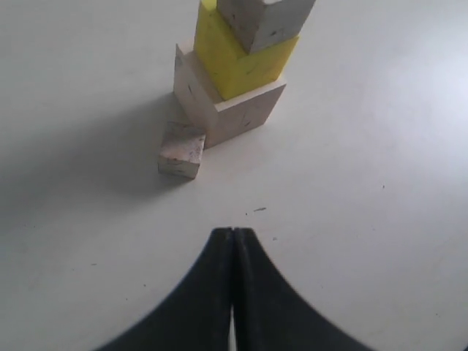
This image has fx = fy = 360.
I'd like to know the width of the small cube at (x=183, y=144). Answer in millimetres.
39
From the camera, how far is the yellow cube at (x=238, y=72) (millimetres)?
291
